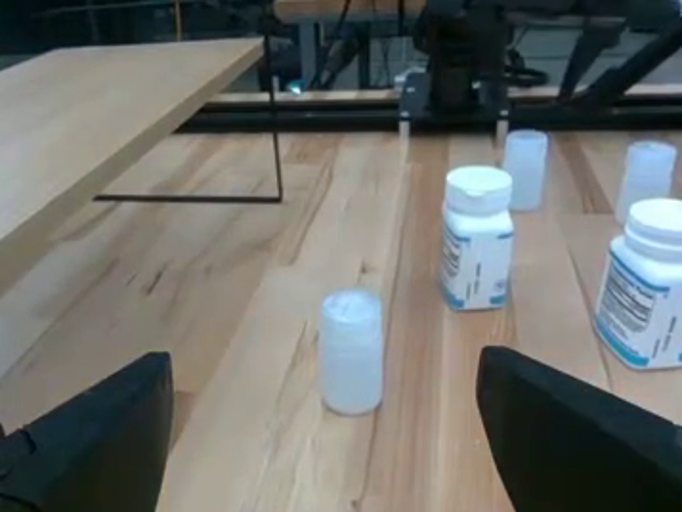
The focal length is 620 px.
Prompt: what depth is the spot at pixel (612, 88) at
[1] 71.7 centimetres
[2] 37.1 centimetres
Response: 1

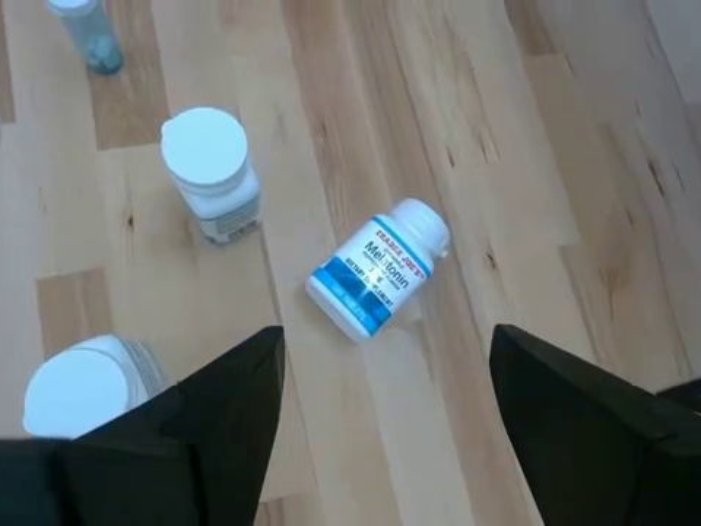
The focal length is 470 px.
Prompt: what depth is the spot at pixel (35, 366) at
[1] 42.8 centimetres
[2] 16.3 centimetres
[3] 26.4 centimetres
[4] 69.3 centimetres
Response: 3

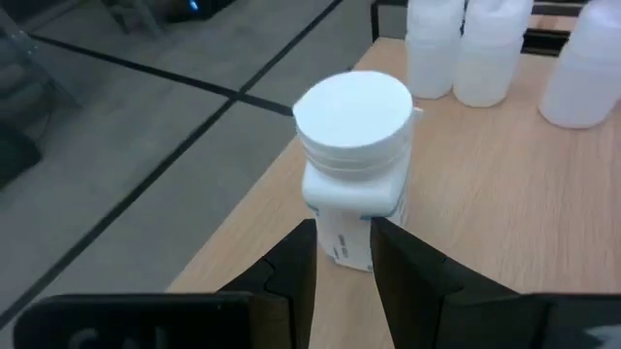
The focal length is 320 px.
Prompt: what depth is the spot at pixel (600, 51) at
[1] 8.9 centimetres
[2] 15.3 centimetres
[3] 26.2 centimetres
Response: 2

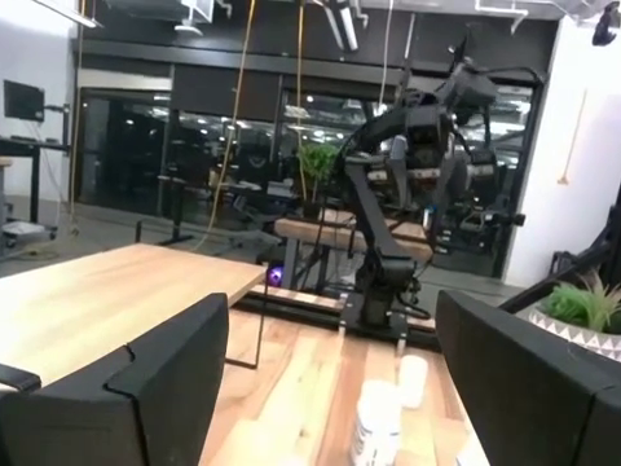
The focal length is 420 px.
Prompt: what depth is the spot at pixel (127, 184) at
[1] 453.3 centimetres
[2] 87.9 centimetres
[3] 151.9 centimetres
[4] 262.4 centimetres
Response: 1

